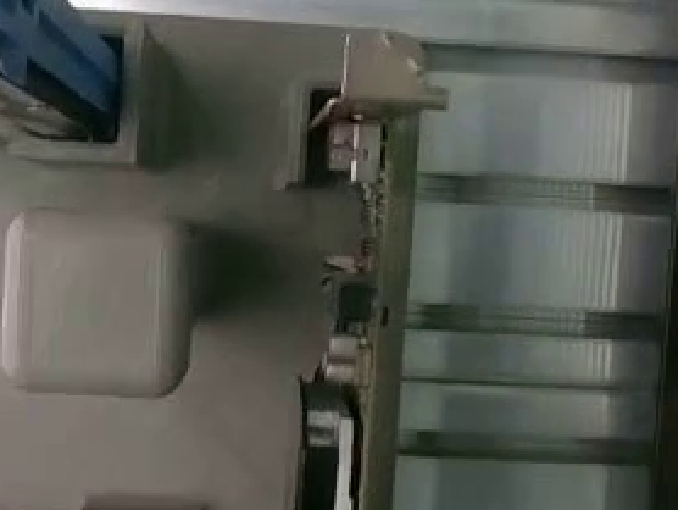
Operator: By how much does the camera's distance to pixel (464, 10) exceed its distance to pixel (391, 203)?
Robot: Taking pixel (391, 203) as the reference, pixel (464, 10) is farther away by 7.5 cm.
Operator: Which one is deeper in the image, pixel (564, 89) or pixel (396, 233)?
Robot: Between pixel (396, 233) and pixel (564, 89), the greater distance from the camera belongs to pixel (564, 89).
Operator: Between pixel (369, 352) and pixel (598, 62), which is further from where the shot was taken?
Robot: Of pixel (598, 62) and pixel (369, 352), the one sitting further away is pixel (598, 62).
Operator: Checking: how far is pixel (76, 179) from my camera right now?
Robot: Pixel (76, 179) has a depth from the camera of 28.5 cm.
